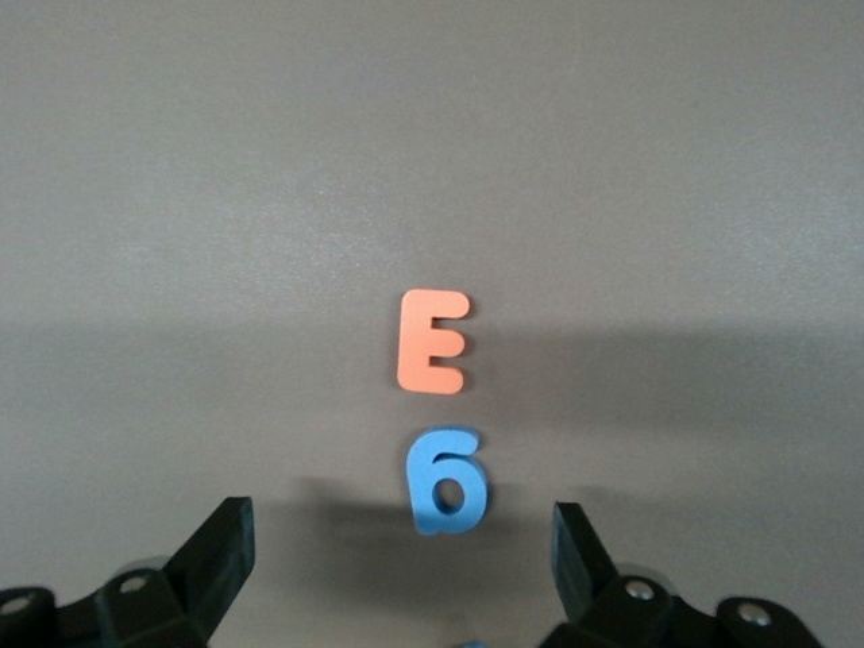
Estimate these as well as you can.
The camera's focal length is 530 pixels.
The distance from the fingertips to the blue curled letter at pixel (439, 455) is 2.5 cm.
To face the orange letter at pixel (424, 343) head-on, the hand should translate 0.7 cm right and 5.8 cm up.
The orange letter at pixel (424, 343) lies at roughly 16.2 cm from the camera.
